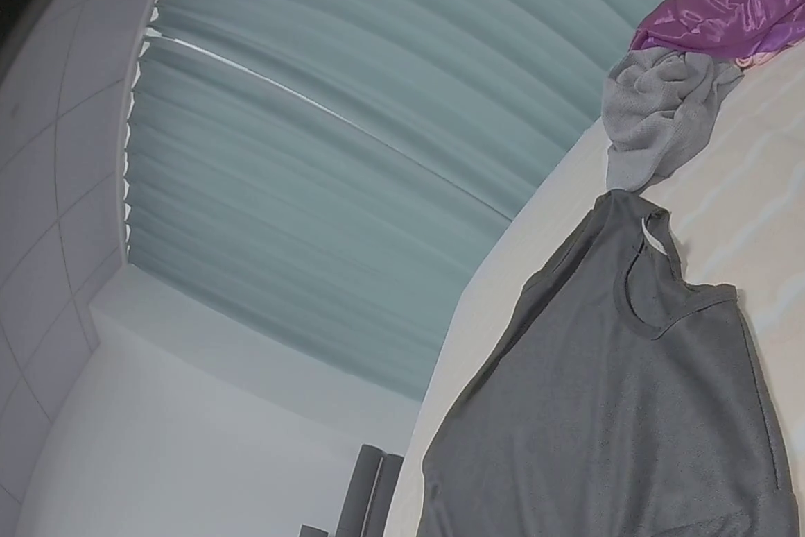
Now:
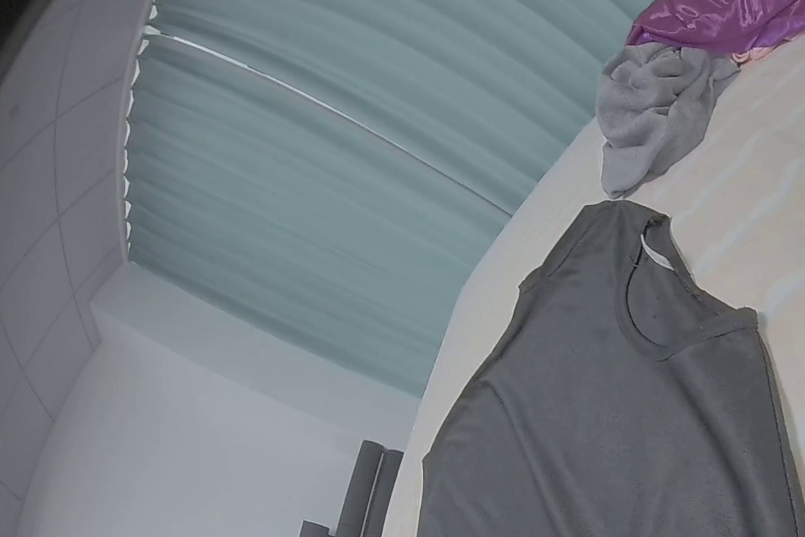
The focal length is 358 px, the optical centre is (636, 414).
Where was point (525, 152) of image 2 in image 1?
[521, 155]
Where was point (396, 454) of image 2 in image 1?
[396, 459]
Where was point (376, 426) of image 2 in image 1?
[375, 430]
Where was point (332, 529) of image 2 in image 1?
[331, 534]
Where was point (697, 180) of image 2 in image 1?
[704, 182]
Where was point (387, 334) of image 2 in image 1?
[386, 338]
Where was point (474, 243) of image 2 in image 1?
[474, 247]
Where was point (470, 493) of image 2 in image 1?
[475, 494]
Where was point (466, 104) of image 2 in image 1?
[467, 108]
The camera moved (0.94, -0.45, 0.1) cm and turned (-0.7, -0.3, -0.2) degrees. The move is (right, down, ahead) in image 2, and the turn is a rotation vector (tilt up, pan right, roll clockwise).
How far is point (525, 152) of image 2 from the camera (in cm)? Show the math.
In image 1: (521, 155)
Lens distortion: too large to triangulate
Depth by eye: about 132.3 cm
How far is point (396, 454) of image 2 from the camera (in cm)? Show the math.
In image 1: (396, 459)
Lens distortion: too large to triangulate
Depth by eye: about 217.3 cm
